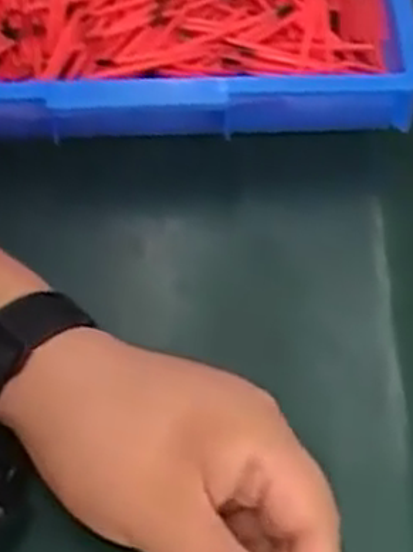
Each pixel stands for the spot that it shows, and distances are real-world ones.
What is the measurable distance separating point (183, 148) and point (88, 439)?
0.662 feet

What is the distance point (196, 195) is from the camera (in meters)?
0.51

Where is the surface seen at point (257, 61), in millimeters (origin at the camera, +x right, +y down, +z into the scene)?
(27, -112, 502)

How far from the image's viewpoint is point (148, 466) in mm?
351

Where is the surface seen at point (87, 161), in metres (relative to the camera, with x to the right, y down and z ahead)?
(-0.062, -0.060, 0.508)

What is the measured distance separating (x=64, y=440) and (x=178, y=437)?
0.04 metres

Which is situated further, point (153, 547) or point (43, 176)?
point (43, 176)

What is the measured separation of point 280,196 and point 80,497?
0.21 metres

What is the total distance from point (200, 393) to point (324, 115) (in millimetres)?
188

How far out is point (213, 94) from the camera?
466 millimetres

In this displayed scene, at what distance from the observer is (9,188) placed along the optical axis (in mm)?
507

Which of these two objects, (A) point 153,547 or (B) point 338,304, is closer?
(A) point 153,547

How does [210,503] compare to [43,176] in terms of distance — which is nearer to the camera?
[210,503]

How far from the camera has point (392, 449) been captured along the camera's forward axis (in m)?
0.44

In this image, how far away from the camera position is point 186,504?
13.72 inches

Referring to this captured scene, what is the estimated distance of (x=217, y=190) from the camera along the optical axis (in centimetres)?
51.2

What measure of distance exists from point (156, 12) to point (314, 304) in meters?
0.18

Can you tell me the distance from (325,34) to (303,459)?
247 millimetres

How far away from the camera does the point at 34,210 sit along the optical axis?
0.51m

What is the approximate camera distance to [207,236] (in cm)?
51.0

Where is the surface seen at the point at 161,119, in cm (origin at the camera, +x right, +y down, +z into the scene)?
(-2.3, -7.9, 49.1)
